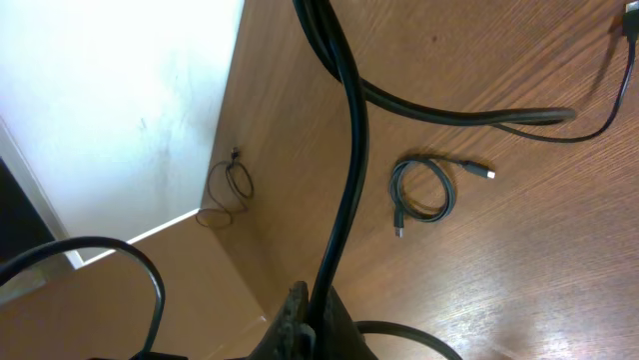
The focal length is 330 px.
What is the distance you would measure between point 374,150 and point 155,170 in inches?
22.73

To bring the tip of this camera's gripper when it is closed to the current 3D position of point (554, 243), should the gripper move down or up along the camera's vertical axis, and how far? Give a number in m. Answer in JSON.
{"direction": "down", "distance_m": 0.030}

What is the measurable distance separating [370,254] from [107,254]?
815 mm

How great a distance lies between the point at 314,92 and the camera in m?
0.50

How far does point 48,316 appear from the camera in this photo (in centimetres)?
82.4

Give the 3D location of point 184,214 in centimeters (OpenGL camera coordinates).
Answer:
(-43.4, -11.3, -106.1)

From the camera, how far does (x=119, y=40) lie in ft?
1.58

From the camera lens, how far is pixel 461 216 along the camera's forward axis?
0.39 metres

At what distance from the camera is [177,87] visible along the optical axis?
619 mm

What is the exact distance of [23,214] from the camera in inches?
27.15

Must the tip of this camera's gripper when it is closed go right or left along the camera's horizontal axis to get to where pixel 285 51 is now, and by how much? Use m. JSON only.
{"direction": "left", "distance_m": 0.050}

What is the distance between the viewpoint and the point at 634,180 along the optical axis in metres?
0.27

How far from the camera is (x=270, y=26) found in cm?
51.7

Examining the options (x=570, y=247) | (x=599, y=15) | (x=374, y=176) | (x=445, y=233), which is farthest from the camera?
(x=374, y=176)

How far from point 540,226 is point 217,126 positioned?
0.68 metres

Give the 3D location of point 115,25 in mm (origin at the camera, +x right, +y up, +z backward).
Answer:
(-290, 222, -463)

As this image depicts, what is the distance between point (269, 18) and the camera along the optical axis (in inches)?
20.15

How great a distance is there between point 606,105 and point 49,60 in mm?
650

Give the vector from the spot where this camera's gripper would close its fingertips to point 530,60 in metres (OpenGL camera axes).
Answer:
(0.191, 0.141, -0.192)

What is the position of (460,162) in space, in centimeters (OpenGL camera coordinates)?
(16.4, 2.0, -36.8)

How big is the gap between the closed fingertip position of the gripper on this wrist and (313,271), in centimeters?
63.7

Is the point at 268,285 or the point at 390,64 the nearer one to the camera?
the point at 390,64

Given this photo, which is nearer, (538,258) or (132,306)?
(538,258)

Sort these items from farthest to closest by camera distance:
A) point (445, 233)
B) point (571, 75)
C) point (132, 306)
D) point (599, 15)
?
1. point (132, 306)
2. point (445, 233)
3. point (571, 75)
4. point (599, 15)

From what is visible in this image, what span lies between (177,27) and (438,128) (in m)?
0.43

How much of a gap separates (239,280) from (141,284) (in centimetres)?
28.2
